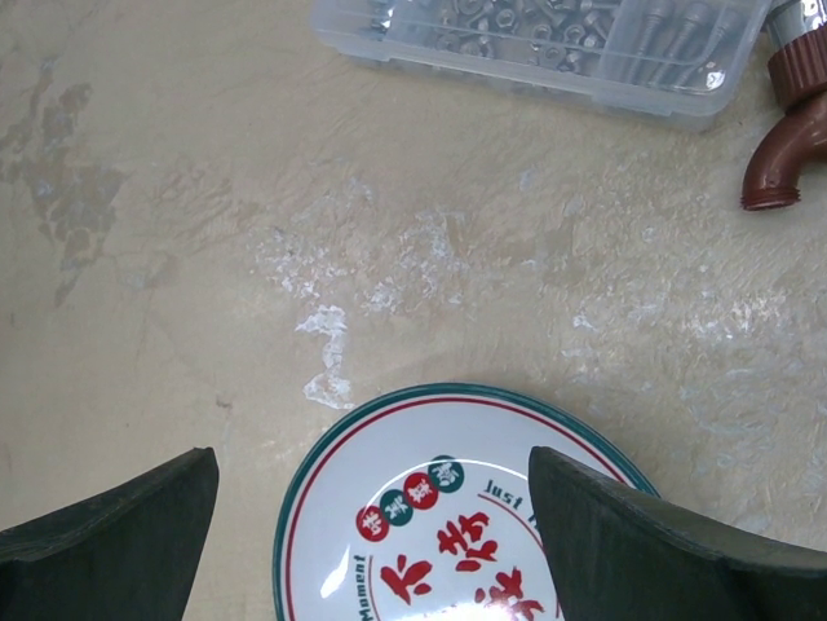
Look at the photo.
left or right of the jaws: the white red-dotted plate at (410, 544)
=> Right, judging by the image.
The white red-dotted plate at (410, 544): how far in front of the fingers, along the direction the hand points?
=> That'd be 4.8 cm.
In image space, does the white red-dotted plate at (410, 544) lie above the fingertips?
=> No.
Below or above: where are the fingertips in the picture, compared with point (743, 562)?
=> In the picture, the fingertips are above point (743, 562).
